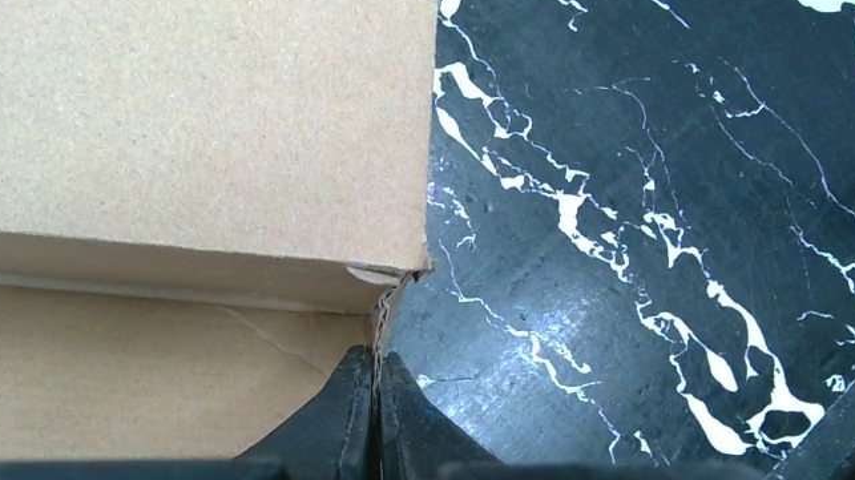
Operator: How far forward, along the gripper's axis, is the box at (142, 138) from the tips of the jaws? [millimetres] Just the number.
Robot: 10
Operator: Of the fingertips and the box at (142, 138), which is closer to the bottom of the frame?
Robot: the fingertips
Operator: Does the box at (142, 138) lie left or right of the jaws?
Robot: left
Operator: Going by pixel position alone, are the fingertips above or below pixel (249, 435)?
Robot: above
